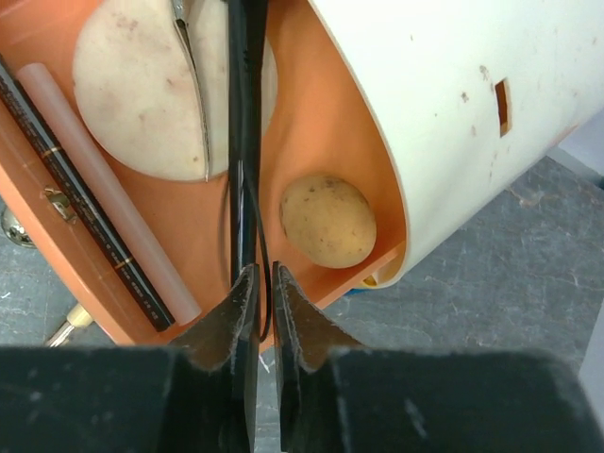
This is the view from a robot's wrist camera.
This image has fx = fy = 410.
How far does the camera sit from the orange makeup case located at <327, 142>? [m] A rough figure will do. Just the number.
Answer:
0.20
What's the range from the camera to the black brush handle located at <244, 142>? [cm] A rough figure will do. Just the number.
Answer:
17
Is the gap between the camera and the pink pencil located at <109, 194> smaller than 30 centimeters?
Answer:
Yes
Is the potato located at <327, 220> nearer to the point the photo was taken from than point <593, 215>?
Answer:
Yes
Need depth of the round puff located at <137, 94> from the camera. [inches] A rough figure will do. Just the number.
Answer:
7
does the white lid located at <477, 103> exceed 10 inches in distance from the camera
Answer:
No
